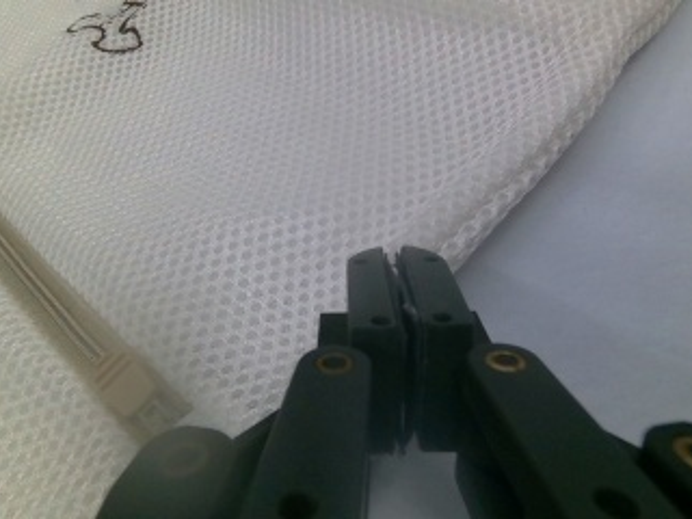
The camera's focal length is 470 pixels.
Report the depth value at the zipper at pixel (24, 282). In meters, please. 0.136 m.
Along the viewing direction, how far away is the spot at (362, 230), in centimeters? It's about 11.7 cm away.
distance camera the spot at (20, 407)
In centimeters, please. It's 10.2 cm away.
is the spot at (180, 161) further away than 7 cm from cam yes
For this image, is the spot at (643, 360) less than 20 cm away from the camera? yes
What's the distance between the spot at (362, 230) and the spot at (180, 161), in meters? About 0.079 m.
